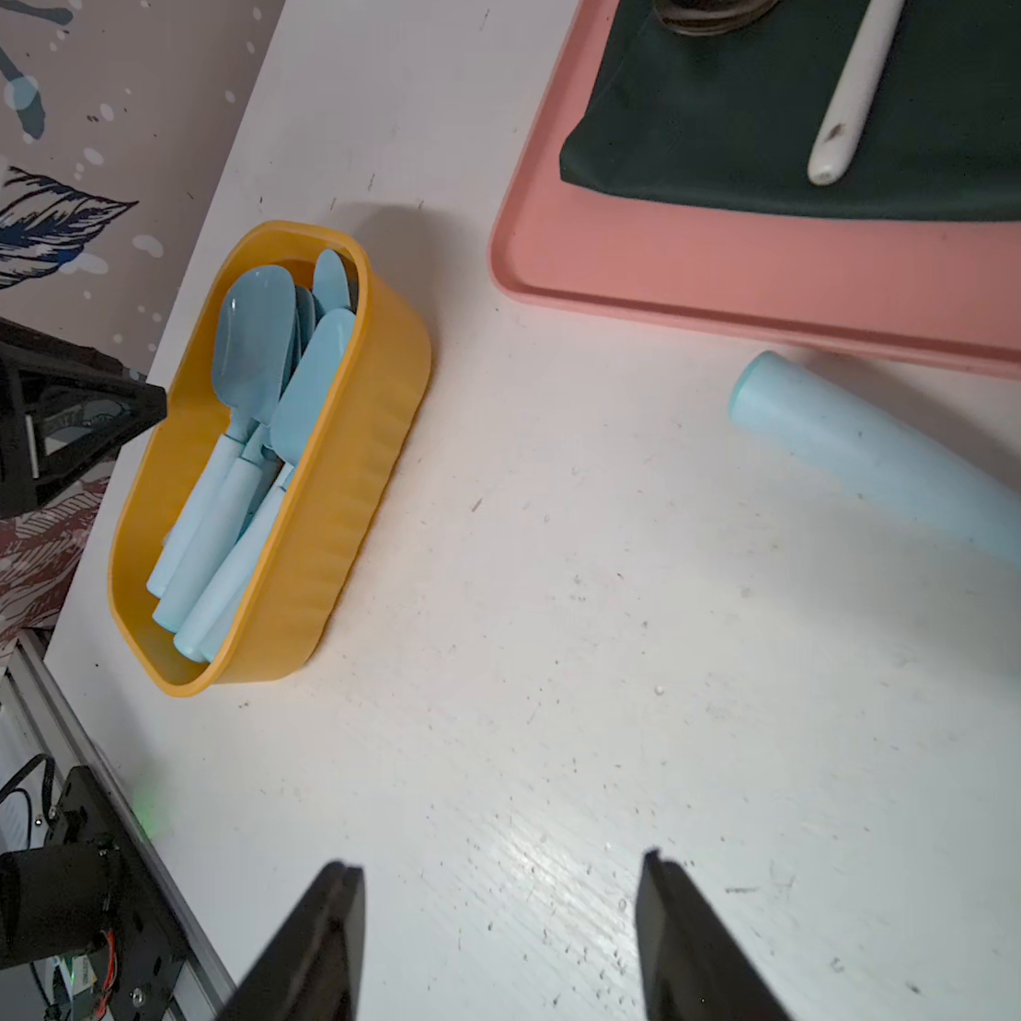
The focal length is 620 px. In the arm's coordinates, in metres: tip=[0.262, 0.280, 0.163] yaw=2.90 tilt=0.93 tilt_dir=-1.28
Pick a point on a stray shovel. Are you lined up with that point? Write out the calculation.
Stray shovel: at (945, 490)
Spot straight below the gripper: (744, 813)
Error right in the image ≈ 0.073 m
Error up in the image ≈ 0.089 m
Image right, in the arm's axes = (cos(yaw), sin(yaw)) = (cos(2.90), sin(2.90)) = (-0.971, 0.239)
Image up, in the arm's axes = (-sin(yaw), cos(yaw)) = (-0.239, -0.971)
Move = error right × image right + error up × image up = 0.073 × (-0.971, 0.239) + 0.089 × (-0.239, -0.971) = (-0.092, -0.069) m
Goal = tip + move = (0.262, 0.280) + (-0.092, -0.069) = (0.170, 0.211) m
Distance to move = √((-0.092)² + (-0.069)²) = 0.115 m
Lined up (within 0.02 m)? 0.115 ≥ 0.02, so no
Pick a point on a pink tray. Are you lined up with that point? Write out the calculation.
Pink tray: at (848, 308)
Spot straight below the gripper: (744, 813)
Error right in the image ≈ 0.057 m
Error up in the image ≈ 0.163 m
Image right, in the arm's axes = (cos(yaw), sin(yaw)) = (cos(2.90), sin(2.90)) = (-0.971, 0.239)
Image up, in the arm's axes = (-sin(yaw), cos(yaw)) = (-0.239, -0.971)
Move = error right × image right + error up × image up = 0.057 × (-0.971, 0.239) + 0.163 × (-0.239, -0.971) = (-0.094, -0.145) m
Goal = tip + move = (0.262, 0.280) + (-0.094, -0.145) = (0.168, 0.135) m
Distance to move = √((-0.094)² + (-0.145)²) = 0.173 m
Lined up (within 0.02 m)? 0.173 ≥ 0.02, so no
